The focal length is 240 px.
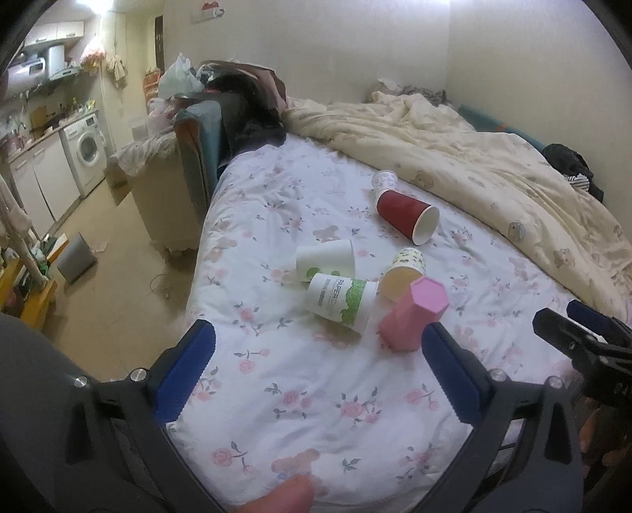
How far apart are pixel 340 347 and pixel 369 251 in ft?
0.652

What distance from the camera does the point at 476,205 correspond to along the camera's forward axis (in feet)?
1.664

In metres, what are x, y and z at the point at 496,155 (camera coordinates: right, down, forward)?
(0.714, -0.389, 0.718)

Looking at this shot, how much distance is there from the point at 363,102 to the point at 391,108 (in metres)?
0.392

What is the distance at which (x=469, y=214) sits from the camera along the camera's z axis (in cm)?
53.9

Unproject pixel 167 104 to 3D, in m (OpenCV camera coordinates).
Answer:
(-0.579, -0.573, 0.671)

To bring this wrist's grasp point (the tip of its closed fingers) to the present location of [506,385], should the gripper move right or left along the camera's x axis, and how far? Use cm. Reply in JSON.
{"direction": "right", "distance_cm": 6.3}

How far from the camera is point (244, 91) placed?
37.27 inches

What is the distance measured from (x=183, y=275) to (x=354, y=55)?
5.554 ft

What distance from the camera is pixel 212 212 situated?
1.608ft

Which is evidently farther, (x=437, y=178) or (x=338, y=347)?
(x=437, y=178)

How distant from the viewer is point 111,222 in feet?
4.112

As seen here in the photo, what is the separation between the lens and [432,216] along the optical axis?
445 millimetres

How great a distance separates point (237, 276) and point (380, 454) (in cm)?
30.8

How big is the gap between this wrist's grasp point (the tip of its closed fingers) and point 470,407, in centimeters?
9.1

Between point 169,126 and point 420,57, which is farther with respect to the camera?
point 420,57

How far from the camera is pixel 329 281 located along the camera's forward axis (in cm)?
30.2

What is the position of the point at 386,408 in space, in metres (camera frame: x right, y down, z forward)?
(0.078, 0.177, 0.228)

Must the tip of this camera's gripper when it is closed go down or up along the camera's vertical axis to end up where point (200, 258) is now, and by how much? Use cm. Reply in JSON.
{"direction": "up", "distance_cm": 2.5}

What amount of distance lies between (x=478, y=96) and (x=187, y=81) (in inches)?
69.79

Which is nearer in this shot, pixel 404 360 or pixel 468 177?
pixel 404 360

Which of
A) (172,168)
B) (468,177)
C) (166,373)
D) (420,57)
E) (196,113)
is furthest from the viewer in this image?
(420,57)

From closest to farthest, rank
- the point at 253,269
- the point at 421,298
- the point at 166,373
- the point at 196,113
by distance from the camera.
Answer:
the point at 166,373
the point at 421,298
the point at 253,269
the point at 196,113

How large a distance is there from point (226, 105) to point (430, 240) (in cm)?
69.4

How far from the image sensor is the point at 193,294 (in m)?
0.331

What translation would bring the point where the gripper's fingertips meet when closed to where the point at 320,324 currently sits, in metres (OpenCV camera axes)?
(0.003, 0.061, 0.187)

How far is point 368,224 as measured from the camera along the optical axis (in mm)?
500
